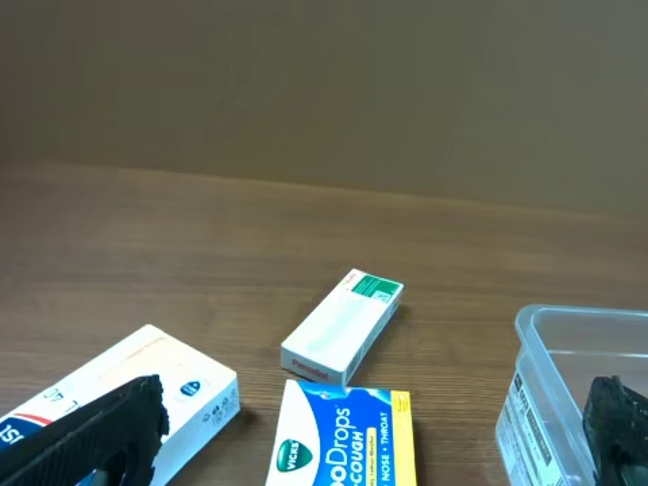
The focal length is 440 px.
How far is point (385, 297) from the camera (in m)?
0.364
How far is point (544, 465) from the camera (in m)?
0.203
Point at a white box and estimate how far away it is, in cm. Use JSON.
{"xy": [324, 350], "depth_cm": 30.5}
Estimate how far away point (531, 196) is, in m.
0.640
